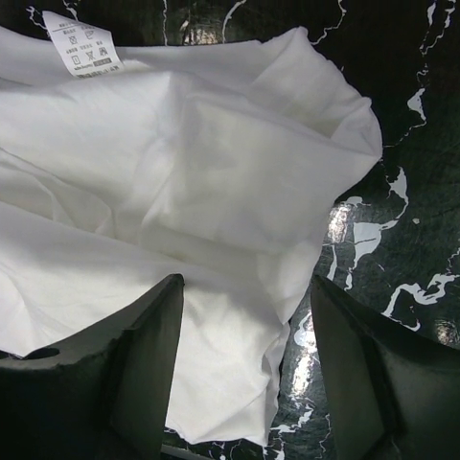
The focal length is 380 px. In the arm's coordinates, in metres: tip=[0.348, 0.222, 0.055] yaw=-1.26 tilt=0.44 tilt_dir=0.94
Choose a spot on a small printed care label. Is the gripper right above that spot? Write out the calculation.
Small printed care label: pixel (81, 44)
Where the gripper would land: (258, 255)
Offset right in the picture ≈ -0.073 m
Offset up in the picture ≈ 0.083 m
Picture right, in the arm's axes = (cos(yaw), sin(yaw)) = (cos(-1.26), sin(-1.26)) = (0.306, -0.952)
Picture up, in the arm's axes = (-sin(yaw), cos(yaw)) = (0.952, 0.306)
Move = offset right × picture right + offset up × picture up = -0.073 × (0.306, -0.952) + 0.083 × (0.952, 0.306) = (0.057, 0.095) m
New position = tip + move = (0.348, 0.222) + (0.057, 0.095) = (0.405, 0.317) m
Length of the move = √(0.057² + 0.095²) = 0.111 m
Lined up (within 0.02 m)? 0.111 ≥ 0.02, so no
